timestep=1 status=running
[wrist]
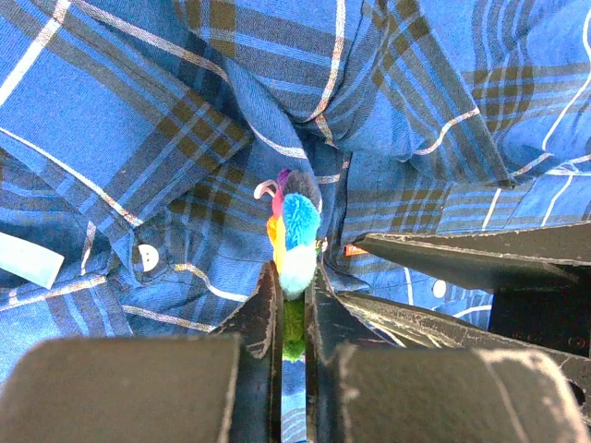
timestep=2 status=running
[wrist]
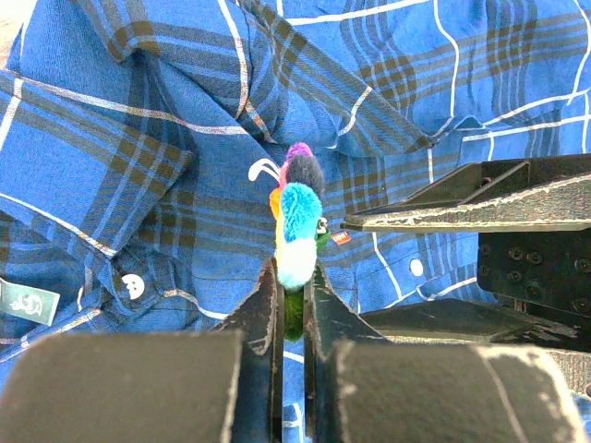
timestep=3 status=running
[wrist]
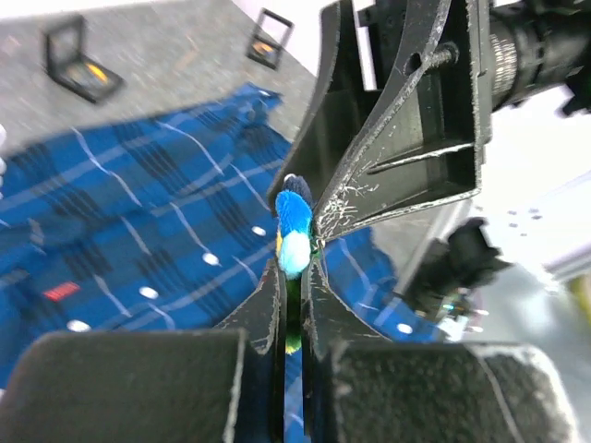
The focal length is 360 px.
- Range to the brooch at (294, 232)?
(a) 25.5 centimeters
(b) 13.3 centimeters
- b
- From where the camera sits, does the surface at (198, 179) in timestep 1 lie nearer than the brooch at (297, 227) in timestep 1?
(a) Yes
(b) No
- b
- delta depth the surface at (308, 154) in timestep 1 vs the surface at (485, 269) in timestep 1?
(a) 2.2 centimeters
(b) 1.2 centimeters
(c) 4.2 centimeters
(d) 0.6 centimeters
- a
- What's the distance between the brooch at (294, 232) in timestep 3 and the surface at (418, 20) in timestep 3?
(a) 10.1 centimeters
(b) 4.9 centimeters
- a
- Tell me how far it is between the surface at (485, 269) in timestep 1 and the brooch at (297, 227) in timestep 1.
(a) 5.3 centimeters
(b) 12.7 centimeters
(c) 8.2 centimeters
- c
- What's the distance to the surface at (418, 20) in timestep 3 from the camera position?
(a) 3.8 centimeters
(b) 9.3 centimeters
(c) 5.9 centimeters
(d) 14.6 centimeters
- d
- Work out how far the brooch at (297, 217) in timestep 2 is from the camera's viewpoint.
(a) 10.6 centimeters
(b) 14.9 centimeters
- a
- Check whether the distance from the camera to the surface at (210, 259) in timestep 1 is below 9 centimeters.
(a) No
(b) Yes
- a
